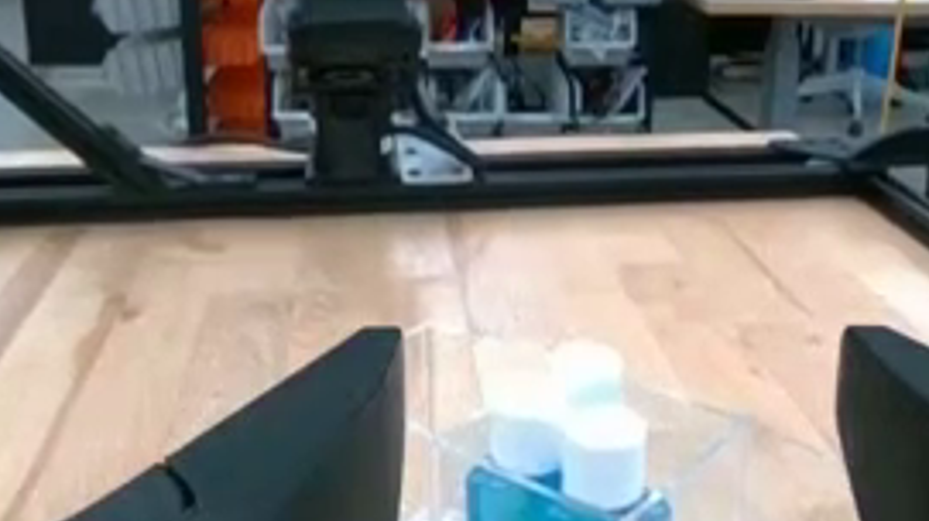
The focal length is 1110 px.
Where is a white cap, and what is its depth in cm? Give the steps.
Position in the image: (605, 433)
Opposite edges: (605, 406), (605, 509)
Span in the image = 509 - 406 = 103 px
Real span ≈ 2.7 cm
Distance from the camera = focal length * real span / span in the image = 1110 * 2.7 / 103 = 29.1 cm
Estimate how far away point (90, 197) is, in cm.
72.4
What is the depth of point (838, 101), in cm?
437.0
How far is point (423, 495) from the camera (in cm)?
43.5
